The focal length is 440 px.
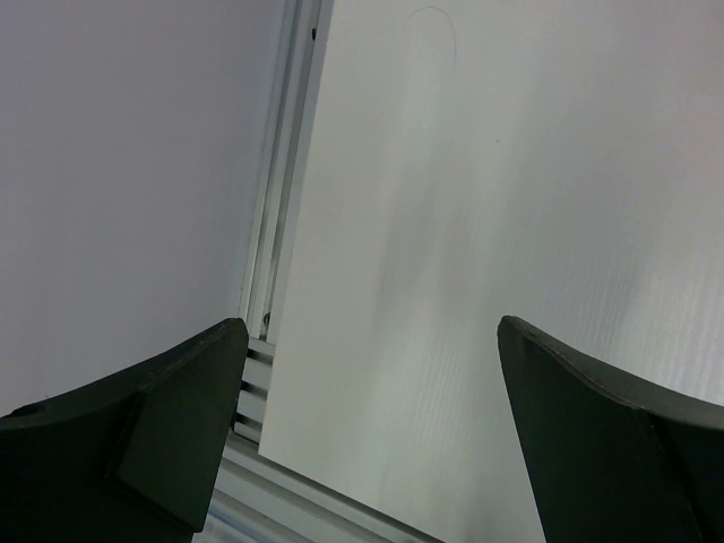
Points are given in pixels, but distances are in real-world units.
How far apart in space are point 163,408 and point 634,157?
0.842ft

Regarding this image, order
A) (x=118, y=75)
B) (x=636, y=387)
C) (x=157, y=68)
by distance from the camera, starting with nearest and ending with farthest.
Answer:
(x=636, y=387), (x=118, y=75), (x=157, y=68)

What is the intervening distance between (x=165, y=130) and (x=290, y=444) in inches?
9.85

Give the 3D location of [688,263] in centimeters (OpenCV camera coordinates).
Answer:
(16.9, -0.5, 23.0)

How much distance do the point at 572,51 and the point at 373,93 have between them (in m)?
0.126

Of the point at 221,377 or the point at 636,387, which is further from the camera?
the point at 221,377

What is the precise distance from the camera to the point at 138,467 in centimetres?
8.2

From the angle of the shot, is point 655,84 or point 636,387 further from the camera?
point 655,84

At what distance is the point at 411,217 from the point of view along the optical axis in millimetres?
296

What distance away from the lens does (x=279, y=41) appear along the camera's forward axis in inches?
14.52

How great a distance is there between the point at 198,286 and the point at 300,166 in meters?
0.136

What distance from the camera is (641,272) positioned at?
0.240 meters

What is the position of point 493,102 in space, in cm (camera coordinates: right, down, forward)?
(7.8, -10.5, 27.1)

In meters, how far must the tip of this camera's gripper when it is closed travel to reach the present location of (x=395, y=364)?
0.162

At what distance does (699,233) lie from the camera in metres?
0.228

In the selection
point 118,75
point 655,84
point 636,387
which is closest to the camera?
point 636,387

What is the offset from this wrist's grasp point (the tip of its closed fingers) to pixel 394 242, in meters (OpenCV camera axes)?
(0.017, -0.039, 0.153)

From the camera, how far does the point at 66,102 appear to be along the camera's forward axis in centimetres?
25.1

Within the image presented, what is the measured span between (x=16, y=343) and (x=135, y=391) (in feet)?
0.785

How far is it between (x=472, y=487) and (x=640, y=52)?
0.274 meters

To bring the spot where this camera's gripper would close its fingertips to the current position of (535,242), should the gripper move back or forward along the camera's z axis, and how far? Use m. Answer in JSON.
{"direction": "forward", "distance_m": 0.114}

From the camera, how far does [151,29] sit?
283 millimetres

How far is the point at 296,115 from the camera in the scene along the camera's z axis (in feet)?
1.131

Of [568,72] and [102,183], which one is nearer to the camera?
[568,72]

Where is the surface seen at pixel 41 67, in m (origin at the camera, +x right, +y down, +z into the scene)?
(-0.176, -0.111, 0.236)

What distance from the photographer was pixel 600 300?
249 millimetres

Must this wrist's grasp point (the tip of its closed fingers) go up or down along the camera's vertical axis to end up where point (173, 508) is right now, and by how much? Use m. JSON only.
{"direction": "down", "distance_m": 0.033}
